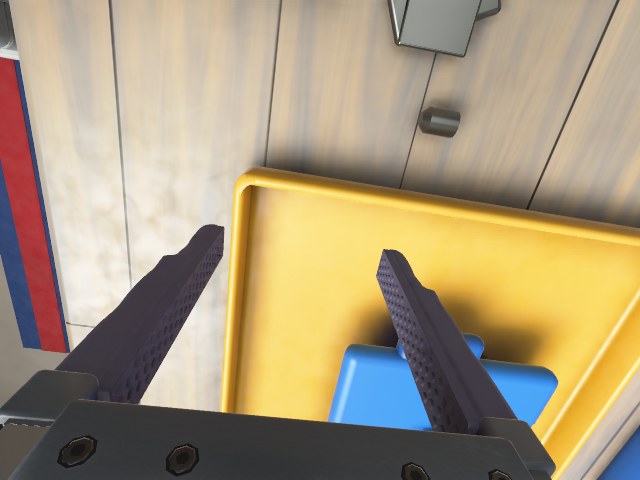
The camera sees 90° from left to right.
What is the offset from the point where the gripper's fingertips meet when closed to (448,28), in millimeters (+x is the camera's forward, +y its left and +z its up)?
(98, -115, 180)

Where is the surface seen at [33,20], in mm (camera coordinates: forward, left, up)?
(273, 242, 186)

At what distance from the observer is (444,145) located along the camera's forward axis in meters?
0.317

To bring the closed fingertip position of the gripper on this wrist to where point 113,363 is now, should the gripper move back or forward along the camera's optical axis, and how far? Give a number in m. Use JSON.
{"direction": "back", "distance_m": 0.092}

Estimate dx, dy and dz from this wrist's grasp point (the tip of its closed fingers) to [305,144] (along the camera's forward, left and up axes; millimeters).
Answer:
(147, 5, 100)

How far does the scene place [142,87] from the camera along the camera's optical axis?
29.4 centimetres

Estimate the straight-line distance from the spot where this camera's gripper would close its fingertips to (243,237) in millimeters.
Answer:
166

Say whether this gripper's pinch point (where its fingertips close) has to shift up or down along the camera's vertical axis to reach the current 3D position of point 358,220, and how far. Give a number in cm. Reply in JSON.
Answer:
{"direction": "up", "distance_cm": 2.7}

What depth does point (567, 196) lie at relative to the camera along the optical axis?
0.339m

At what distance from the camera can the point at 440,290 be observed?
0.376 metres

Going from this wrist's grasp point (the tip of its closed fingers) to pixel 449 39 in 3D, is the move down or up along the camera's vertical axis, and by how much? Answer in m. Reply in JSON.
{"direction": "up", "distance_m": 0.173}

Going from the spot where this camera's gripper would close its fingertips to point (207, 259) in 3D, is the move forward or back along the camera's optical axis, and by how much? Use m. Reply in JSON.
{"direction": "back", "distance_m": 0.034}

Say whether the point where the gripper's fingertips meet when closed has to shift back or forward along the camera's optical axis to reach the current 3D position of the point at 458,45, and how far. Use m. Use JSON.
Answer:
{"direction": "forward", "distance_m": 0.103}

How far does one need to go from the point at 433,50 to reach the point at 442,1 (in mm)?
34

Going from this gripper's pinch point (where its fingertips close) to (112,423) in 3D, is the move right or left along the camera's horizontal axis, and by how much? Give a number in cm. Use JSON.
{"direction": "left", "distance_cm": 2.5}

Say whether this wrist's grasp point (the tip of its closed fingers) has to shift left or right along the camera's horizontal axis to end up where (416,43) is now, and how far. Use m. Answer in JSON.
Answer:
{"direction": "right", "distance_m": 0.089}

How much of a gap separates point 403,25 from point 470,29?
56 mm

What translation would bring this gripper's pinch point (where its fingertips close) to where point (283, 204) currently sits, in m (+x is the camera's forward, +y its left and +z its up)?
(0.165, 0.029, 0.043)

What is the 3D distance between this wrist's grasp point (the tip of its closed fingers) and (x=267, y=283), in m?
0.212
